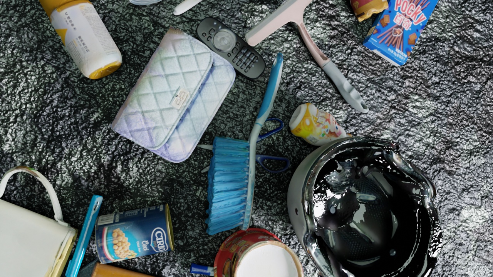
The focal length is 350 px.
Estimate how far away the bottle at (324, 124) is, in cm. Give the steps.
Opposite edges: (298, 105), (351, 136)
True size across the line of sight ≈ 10.8 cm
Size in pixels = √((351 - 298)² + (136 - 105)²) = 61 px
Depth = focal length · true size / size in pixels = 350 · 10.8 / 61 = 62.0 cm
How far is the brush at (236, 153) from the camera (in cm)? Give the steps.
Opposite edges: (278, 53), (241, 229)
True size across the line of sight ≈ 30.3 cm
Size in pixels = √((278 - 241)² + (229 - 53)²) = 180 px
Depth = focal length · true size / size in pixels = 350 · 30.3 / 180 = 58.9 cm
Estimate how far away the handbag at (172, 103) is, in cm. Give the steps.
Opposite edges: (206, 46), (146, 148)
True size across the line of sight ≈ 19.3 cm
Size in pixels = √((206 - 146)² + (148 - 46)²) = 118 px
Depth = focal length · true size / size in pixels = 350 · 19.3 / 118 = 57.2 cm
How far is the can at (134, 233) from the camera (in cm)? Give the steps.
Opposite edges: (95, 241), (172, 227)
True size across the line of sight ≈ 12.4 cm
Size in pixels = √((172 - 95)² + (241 - 227)²) = 78 px
Depth = focal length · true size / size in pixels = 350 · 12.4 / 78 = 55.6 cm
